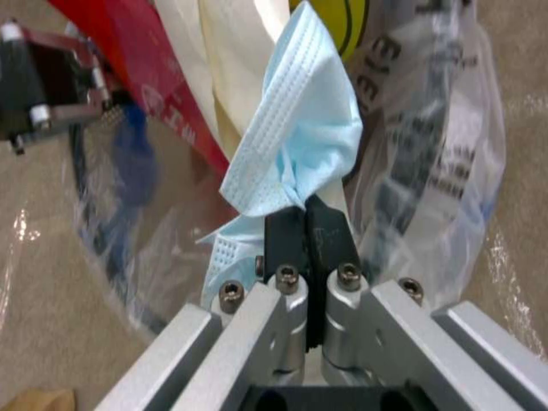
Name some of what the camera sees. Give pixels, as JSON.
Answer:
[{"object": "pleated light-blue mask", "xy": [297, 137]}]

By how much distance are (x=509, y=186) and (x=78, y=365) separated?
38.27 inches

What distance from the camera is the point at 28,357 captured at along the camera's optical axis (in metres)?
0.630

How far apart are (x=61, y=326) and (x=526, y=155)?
1.074 meters

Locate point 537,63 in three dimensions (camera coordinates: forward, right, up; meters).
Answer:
(0.643, 0.612, 0.250)

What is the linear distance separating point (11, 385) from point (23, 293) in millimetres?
156

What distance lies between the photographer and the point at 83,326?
2.094 feet

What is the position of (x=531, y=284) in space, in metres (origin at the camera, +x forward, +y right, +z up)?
(0.510, 0.476, -0.108)

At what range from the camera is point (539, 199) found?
552mm

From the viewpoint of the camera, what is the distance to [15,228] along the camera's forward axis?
0.743m

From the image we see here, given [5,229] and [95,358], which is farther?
[5,229]

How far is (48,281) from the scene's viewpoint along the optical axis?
67.9cm

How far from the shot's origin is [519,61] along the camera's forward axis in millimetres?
651

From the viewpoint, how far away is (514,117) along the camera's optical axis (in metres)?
0.613

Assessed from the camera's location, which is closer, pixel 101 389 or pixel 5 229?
pixel 101 389

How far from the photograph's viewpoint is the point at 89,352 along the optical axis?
61.7 centimetres

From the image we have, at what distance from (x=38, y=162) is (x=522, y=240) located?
1220mm
